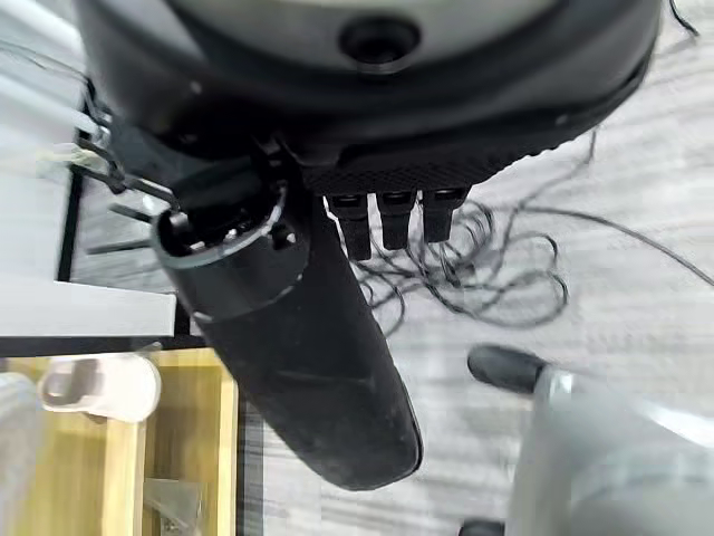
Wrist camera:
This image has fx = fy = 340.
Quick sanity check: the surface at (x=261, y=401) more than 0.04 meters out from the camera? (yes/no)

Yes

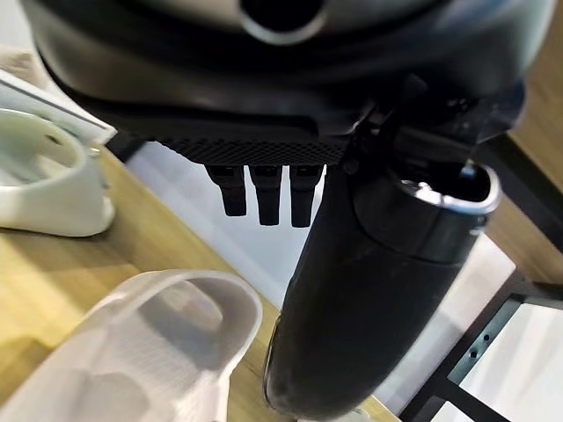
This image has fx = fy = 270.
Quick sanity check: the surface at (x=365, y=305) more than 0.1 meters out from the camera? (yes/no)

No

